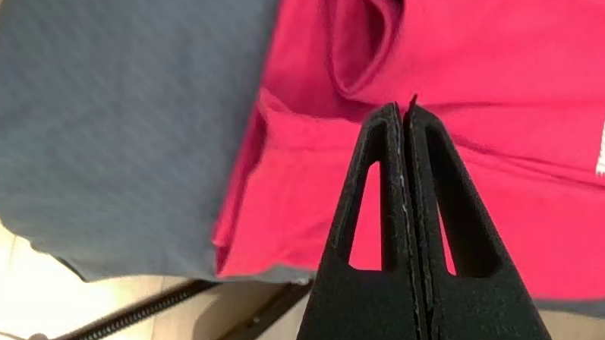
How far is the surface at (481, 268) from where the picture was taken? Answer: roughly 8.8 cm
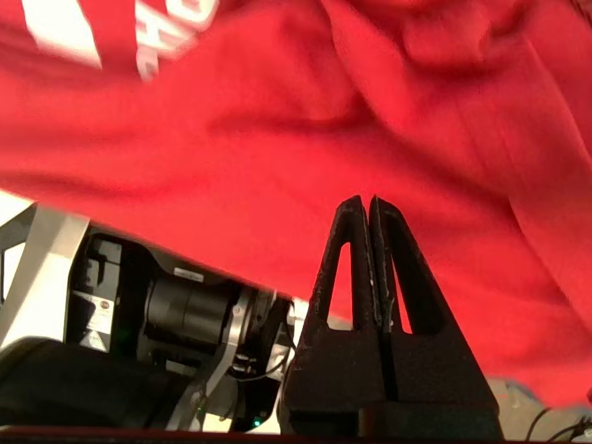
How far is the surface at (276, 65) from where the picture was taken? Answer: roughly 12.4 cm
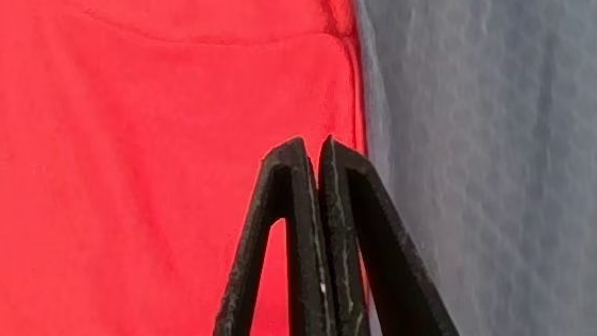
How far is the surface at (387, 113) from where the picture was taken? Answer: roughly 21.8 cm
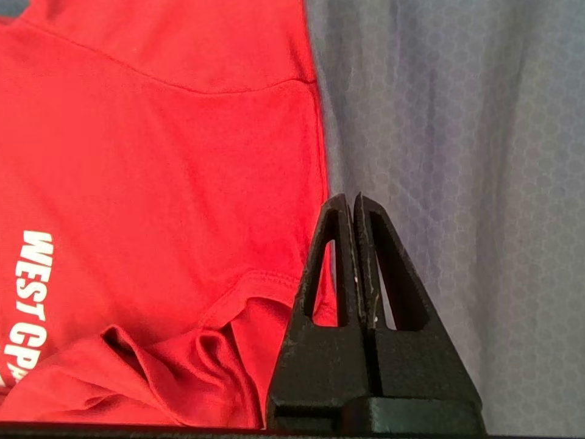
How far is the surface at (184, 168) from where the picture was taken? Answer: roughly 23.1 cm
